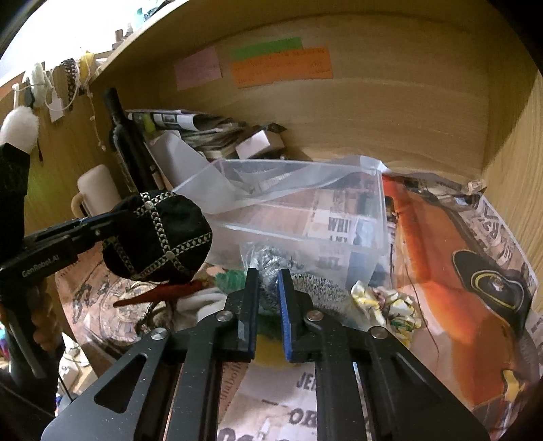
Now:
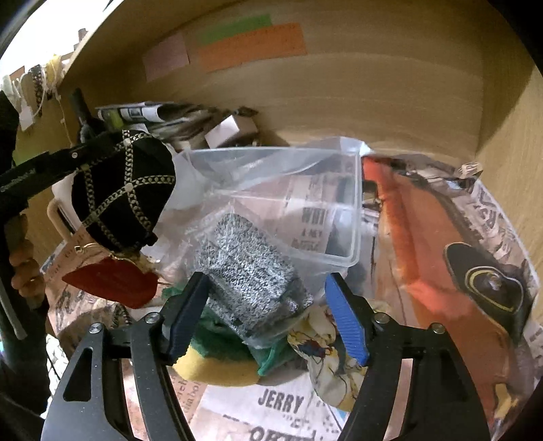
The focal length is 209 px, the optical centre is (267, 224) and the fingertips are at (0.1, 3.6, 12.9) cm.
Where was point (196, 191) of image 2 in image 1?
[227, 198]
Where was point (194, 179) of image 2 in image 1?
[225, 187]
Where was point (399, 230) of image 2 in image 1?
[413, 239]
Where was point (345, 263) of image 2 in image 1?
[368, 265]
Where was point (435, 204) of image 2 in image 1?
[444, 217]
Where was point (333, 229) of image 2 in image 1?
[356, 236]
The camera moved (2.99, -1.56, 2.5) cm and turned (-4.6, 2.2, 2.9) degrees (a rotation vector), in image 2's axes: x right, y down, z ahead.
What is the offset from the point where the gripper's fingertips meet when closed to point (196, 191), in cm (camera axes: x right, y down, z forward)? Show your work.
Same point in image 1: (227, 198)
Lens distortion: too large to triangulate
Depth: about 33.3 cm
Right of the camera: about -11.8 cm
Down from the camera: about -5.5 cm
Offset = (right, down, depth) - fingertips = (-11.8, -5.5, 33.3) - (0.1, 3.6, 12.9) = (-11.9, -9.1, 20.4) cm
Between the fingers? no
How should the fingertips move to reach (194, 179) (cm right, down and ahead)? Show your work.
Same point in image 1: (225, 187)
Lens distortion: too large to triangulate
Depth: about 33.5 cm
Right of the camera: about -12.2 cm
Down from the camera: about -7.5 cm
Offset = (right, down, depth) - fingertips = (-12.2, -7.5, 33.5) - (0.1, 3.6, 12.9) = (-12.3, -11.1, 20.6) cm
Between the fingers? no
